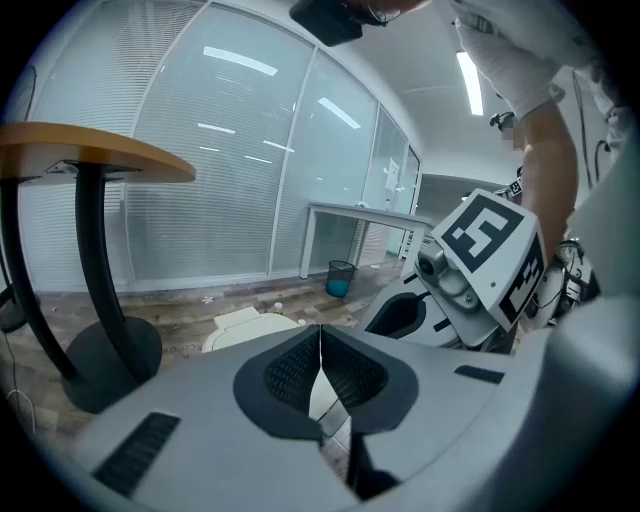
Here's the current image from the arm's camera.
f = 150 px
If you stretched a string from point (340, 163) straight to point (342, 291), how long would it be?
A) 4 feet
B) 2 feet
C) 3 feet
A
If you stretched a string from point (285, 199) straight to the blue basket at pixel (340, 279), how long would it be?
A) 2 feet
B) 3 feet
B
If you stretched a string from point (232, 211) straight to point (413, 255), how long would it be?
A) 4 feet
B) 9 feet
C) 1 foot
D) 2 feet
A
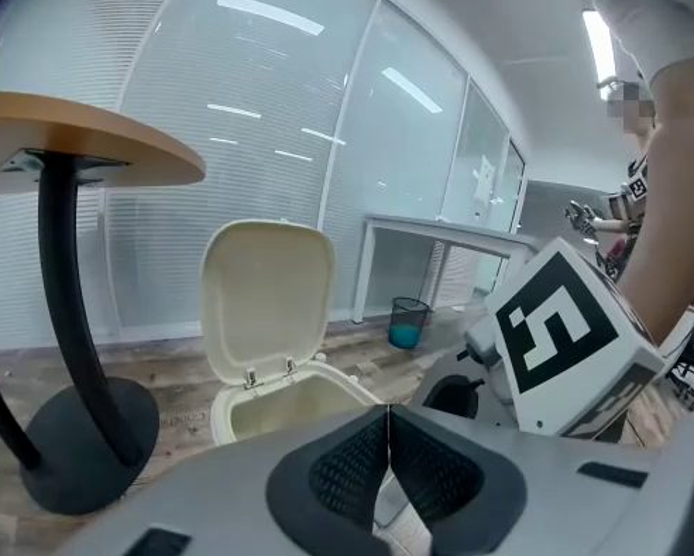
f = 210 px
If you stretched a string from point (500, 376) straight to the small teal basket at pixel (409, 321), how long would it be?
A) 2 feet
B) 4 feet
B
If you stretched a string from point (562, 154) straight to point (425, 220), how long would it be?
A) 8 feet
B) 16 feet
C) 6 feet
D) 12 feet
D
If you stretched a string from point (340, 144) straight to point (509, 295), how long would it be?
A) 3 feet
B) 1 foot
C) 4 feet
D) 2 feet
C
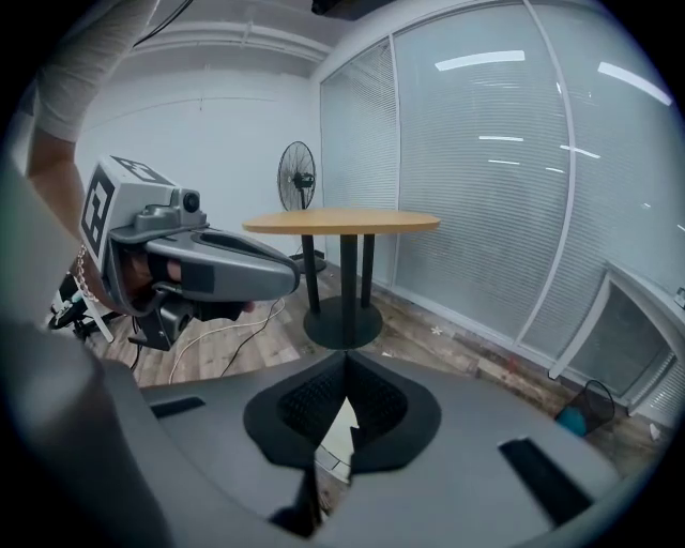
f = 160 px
If you stretched a string from point (389, 268) straight to the fan at pixel (298, 177), how long would it be?
A) 3 feet
B) 1 foot
C) 4 feet
D) 2 feet
C
If you stretched a string from point (284, 169) straight to point (370, 152), how long would it be?
A) 6 feet
B) 3 feet
C) 4 feet
B
If you stretched a string from point (373, 150) straight to point (282, 189), how long would it be?
A) 2 feet
B) 7 feet
C) 3 feet
C
